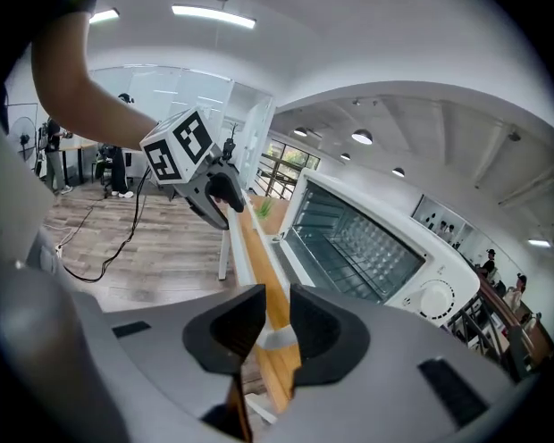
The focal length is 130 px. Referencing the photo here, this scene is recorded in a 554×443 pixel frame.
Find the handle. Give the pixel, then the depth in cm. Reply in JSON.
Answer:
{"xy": [290, 253], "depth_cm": 40.3}

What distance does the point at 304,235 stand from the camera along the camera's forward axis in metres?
0.47

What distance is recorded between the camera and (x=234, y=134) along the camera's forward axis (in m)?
4.00

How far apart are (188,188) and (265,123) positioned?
3233mm

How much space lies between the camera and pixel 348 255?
45.4cm

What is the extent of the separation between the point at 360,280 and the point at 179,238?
5.158 ft

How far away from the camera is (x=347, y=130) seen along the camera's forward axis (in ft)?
13.11

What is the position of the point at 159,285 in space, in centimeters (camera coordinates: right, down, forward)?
(-90.2, 49.3, 79.0)

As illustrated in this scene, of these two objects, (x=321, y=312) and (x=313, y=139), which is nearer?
(x=321, y=312)

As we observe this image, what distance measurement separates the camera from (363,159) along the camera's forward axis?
15.441 ft

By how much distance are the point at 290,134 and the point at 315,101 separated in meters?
3.32

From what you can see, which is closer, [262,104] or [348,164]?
[262,104]

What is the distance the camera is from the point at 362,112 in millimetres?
2709

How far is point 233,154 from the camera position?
14.878 ft

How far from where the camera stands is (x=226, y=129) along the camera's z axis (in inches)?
152.75

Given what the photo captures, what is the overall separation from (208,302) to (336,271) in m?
0.40

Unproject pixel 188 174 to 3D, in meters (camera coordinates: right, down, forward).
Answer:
(-0.106, -0.056, 0.141)

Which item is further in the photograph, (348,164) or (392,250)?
(348,164)
